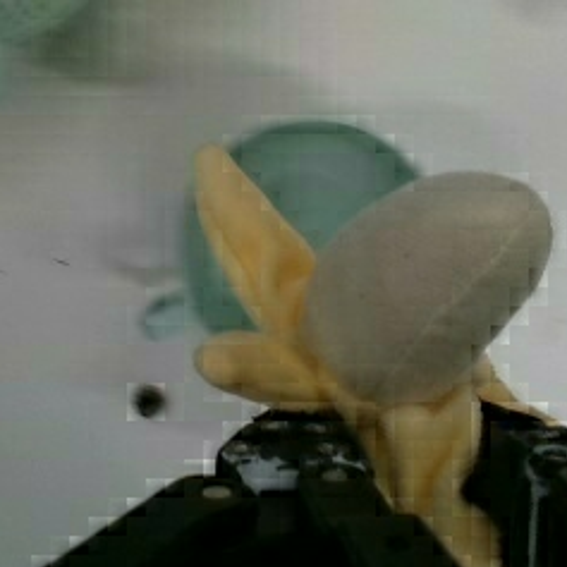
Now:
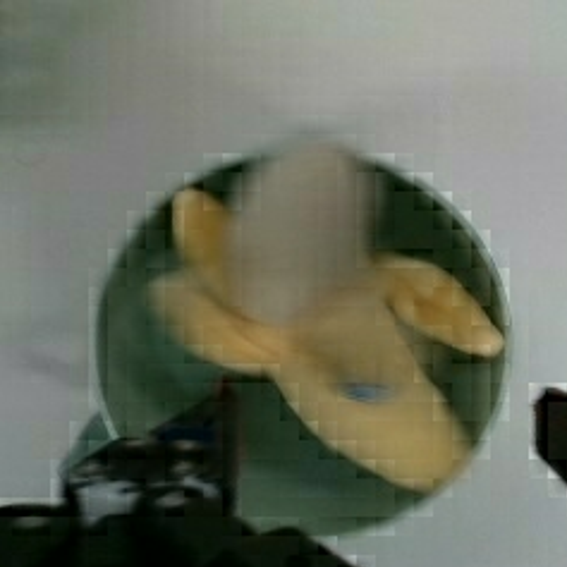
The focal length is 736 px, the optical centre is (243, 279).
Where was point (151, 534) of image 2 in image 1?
on the gripper
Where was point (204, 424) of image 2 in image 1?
on the gripper
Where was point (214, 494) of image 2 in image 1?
on the gripper
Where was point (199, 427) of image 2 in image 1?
on the gripper
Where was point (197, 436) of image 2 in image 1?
on the gripper
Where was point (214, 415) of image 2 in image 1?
on the gripper
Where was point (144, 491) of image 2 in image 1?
on the gripper
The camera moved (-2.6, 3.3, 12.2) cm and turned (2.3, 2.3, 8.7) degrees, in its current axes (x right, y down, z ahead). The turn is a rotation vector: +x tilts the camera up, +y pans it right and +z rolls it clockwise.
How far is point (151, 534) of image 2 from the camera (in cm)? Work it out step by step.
Match in image 1: it moves with the camera, so can't triangulate
Depth by eye: about 9.9 cm
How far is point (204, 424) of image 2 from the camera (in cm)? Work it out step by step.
Match in image 1: it moves with the camera, so can't triangulate
Depth by eye: about 13.7 cm
